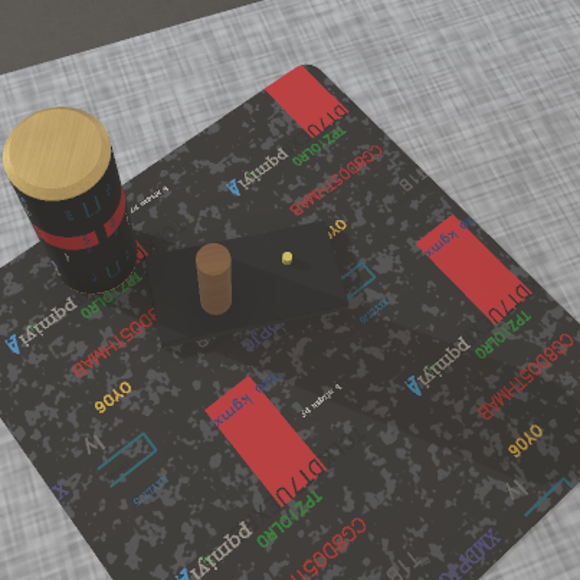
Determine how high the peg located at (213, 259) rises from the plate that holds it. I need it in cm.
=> 6.3
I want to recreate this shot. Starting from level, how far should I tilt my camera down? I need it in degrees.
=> 69
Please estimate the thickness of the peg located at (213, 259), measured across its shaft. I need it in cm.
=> 1.9
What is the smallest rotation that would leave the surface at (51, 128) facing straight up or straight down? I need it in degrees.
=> 0
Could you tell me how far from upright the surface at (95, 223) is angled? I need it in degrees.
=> 0
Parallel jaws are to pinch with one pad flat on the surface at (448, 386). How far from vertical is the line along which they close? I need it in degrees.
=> 0
